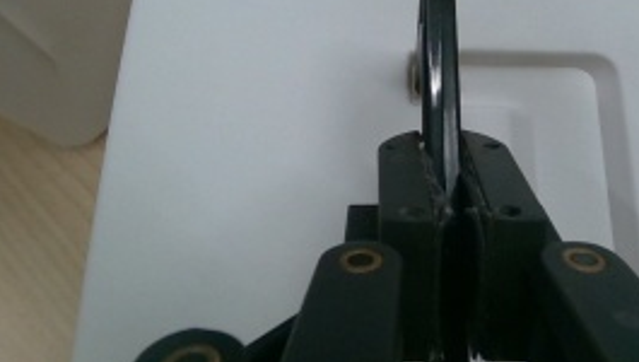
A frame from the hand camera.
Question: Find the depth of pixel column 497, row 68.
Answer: It's about 6.4 inches away.

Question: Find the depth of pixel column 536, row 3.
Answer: It's about 6.2 inches away.

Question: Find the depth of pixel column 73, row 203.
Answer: It's about 10.0 inches away.

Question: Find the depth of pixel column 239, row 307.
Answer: It's about 5.1 inches away.

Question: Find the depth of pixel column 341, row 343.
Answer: It's about 2.3 inches away.

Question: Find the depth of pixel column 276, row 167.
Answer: It's about 5.8 inches away.

